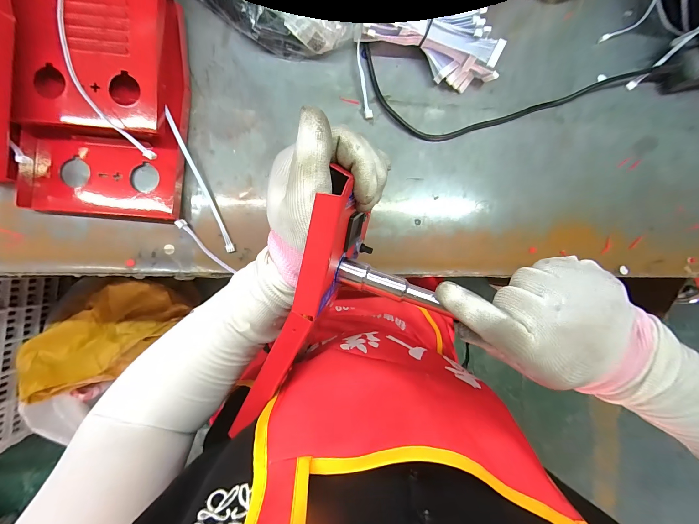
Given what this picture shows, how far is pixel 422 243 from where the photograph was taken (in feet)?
1.17

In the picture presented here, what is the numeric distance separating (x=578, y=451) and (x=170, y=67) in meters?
1.74

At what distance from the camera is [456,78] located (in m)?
0.34

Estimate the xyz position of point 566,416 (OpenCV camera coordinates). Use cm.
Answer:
(87.6, 62.3, 119.4)

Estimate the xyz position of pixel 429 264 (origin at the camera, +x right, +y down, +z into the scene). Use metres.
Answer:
(0.097, 0.002, 0.359)

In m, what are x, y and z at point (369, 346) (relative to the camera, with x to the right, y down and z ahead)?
(0.018, 0.078, 0.274)

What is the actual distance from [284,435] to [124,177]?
1.027ft

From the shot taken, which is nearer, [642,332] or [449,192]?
[642,332]

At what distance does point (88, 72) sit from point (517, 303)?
442 mm

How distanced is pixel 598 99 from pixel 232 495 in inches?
21.78

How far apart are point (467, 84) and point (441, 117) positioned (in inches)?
2.05

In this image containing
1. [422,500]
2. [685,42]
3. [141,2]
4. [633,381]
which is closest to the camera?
[422,500]

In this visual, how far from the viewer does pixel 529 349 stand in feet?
0.55

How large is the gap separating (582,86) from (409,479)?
48.7 cm

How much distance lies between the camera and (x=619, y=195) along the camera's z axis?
39.7 centimetres

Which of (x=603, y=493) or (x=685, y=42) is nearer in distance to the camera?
(x=685, y=42)

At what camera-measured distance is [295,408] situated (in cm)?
19.7

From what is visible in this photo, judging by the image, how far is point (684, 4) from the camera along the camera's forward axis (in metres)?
0.37

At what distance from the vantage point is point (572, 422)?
1195mm

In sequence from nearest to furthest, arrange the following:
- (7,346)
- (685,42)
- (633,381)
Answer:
(633,381)
(685,42)
(7,346)

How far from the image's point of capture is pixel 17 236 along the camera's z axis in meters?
0.31

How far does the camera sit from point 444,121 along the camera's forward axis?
1.174ft

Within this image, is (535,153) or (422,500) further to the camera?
(535,153)
